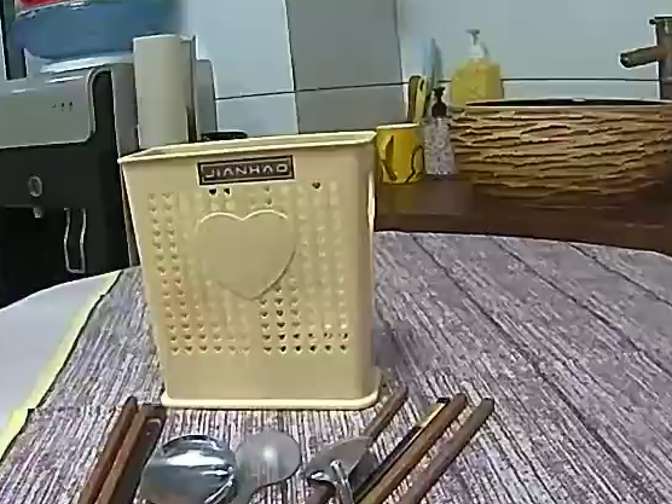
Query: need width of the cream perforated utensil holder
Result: Looks like 131 millimeters.
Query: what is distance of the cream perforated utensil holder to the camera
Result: The depth is 405 millimeters.
